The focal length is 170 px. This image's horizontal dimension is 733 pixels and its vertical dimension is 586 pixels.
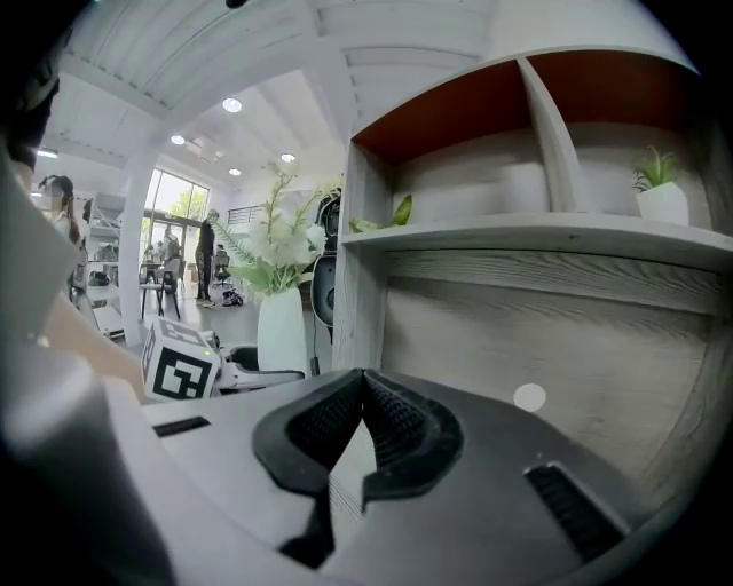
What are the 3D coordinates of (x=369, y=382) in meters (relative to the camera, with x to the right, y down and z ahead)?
(0.001, 0.053, 0.091)

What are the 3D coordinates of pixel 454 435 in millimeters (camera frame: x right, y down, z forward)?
(30, 51, 46)

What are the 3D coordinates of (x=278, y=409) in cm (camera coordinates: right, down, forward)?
(-3.6, 4.8, 5.7)

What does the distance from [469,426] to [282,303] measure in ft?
0.73

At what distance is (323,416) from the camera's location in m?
0.07

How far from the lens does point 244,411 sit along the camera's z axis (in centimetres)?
5.1

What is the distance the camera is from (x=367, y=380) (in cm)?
9.3

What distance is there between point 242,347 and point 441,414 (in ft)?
0.95

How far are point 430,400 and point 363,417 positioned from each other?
5.3cm

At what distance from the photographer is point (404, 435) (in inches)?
2.64

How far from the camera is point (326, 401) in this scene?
0.231 ft

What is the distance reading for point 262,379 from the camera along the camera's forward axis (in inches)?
6.80

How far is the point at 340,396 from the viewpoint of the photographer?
0.08 meters

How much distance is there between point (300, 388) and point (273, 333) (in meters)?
0.16

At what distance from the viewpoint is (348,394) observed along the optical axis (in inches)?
3.35

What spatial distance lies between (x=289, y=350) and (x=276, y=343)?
0.062 feet

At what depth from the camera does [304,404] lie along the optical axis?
0.06 m
